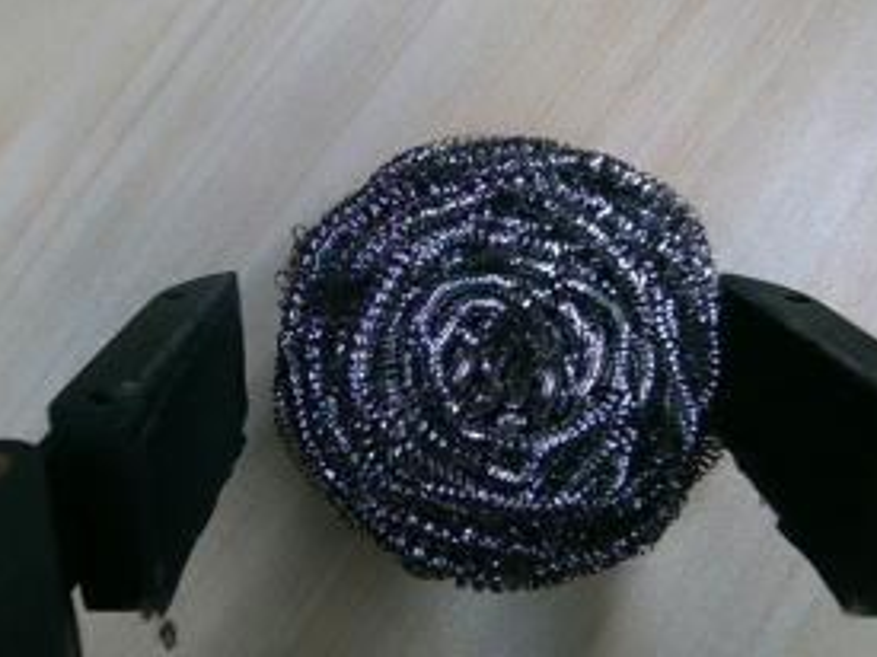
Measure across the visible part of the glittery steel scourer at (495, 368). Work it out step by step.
True span ≈ 5.6 cm
Edges: (495, 138), (495, 588)
Span in the image = 588 - 138 = 450 px
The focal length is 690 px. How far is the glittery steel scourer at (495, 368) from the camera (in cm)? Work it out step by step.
Distance from the camera = focal length * true span / span in the image = 690 * 5.6 / 450 = 8.6 cm
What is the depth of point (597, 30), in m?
0.128
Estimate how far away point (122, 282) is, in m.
0.120
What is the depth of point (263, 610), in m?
0.112
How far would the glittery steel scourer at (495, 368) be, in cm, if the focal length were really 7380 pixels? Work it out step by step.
Distance from the camera = focal length * true span / span in the image = 7380 * 5.6 / 450 = 91.8 cm
